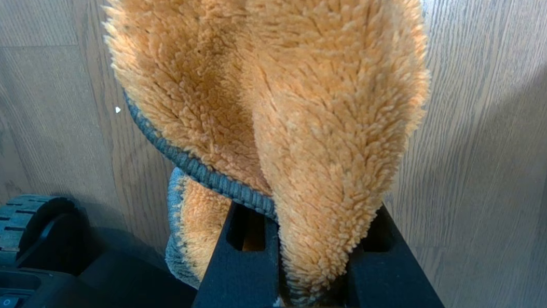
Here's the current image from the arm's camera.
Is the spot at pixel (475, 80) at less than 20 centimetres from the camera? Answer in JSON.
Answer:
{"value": false}
